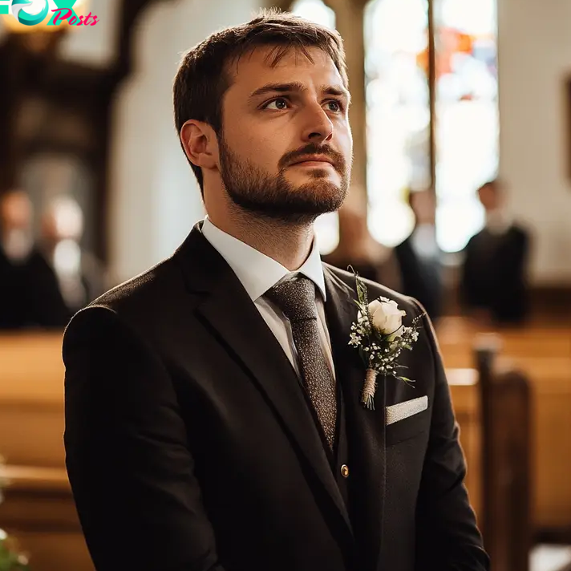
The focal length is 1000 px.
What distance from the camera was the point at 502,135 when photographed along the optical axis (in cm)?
1030

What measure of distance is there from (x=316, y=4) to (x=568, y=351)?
6.67m

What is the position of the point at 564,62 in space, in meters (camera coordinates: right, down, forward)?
(2.81, -2.24, 10.02)

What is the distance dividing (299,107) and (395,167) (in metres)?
9.72

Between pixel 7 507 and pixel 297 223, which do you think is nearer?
pixel 297 223

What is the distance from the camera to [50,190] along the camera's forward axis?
927 centimetres

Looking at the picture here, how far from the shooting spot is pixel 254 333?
1.51 metres

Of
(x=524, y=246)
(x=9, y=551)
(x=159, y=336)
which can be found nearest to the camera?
(x=159, y=336)

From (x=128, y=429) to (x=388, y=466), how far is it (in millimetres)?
437

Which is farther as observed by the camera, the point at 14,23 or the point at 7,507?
the point at 14,23

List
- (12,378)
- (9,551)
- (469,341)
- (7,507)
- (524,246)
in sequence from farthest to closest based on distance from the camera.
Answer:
(524,246)
(469,341)
(12,378)
(7,507)
(9,551)

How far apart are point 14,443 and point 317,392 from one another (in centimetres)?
239

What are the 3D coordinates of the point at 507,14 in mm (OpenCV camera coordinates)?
(2275, -2777, 10236)

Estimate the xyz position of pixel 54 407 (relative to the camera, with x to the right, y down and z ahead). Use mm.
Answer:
(-836, 442, 3600)

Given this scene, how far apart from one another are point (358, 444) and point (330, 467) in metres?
0.06

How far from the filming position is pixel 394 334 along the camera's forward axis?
1610 millimetres

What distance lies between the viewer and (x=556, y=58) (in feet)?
33.0

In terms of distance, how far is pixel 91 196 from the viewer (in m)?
9.67

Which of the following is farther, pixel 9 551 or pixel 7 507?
pixel 7 507

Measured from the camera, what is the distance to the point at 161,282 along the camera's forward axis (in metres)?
1.53

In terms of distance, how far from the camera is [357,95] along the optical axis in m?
11.1

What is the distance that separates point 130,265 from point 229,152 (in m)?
8.53

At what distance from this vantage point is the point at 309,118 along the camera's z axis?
59.0 inches
